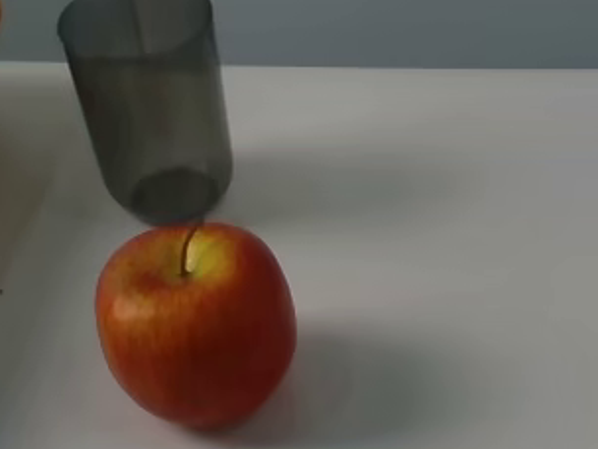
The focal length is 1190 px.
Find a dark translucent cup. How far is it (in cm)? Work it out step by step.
Location: (138, 36)
Endpoints: (82, 110), (221, 91)
Size in pixels = sqrt((221 - 82)^2 + (110 - 91)^2) = 140 px
Real size ≈ 6.3 cm
Depth = focal length * real size / size in pixels = 1190 * 6.3 / 140 = 53.5 cm
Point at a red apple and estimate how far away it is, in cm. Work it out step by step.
Location: (195, 310)
Endpoints: (187, 227), (206, 429)
Size in pixels = sqrt((206 - 187)^2 + (429 - 227)^2) = 203 px
Real size ≈ 8.0 cm
Depth = focal length * real size / size in pixels = 1190 * 8.0 / 203 = 46.9 cm
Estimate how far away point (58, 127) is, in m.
0.636
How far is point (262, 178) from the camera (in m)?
0.602
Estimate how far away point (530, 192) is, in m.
0.586
